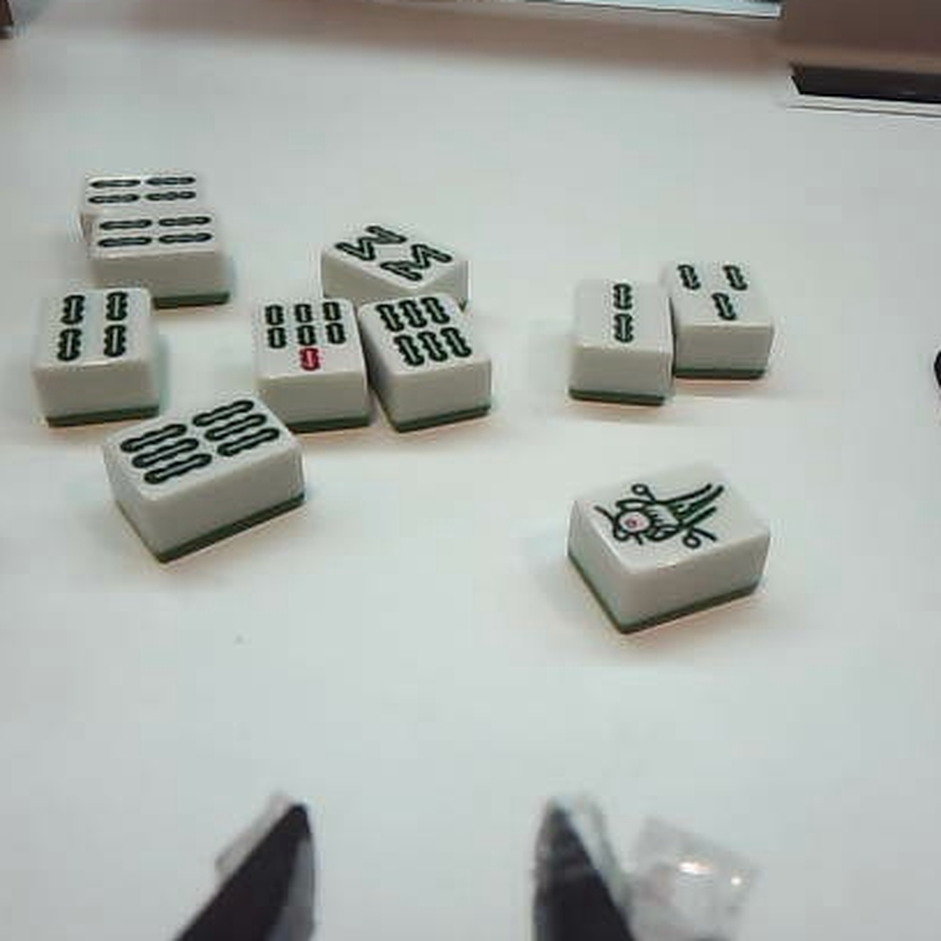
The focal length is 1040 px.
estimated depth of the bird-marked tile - 0.26 meters
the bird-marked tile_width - 0.05 meters
